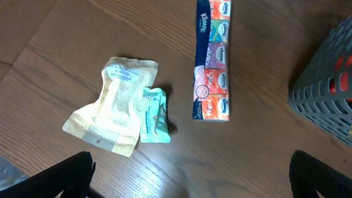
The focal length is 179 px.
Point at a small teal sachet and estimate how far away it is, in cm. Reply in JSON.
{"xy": [154, 115], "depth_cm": 38.2}
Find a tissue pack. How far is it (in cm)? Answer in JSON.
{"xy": [211, 60], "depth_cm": 36.8}
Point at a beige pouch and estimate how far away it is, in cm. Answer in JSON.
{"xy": [112, 107], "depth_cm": 39.5}
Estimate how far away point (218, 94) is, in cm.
36.4
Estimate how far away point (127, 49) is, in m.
0.451
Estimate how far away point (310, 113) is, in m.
0.328
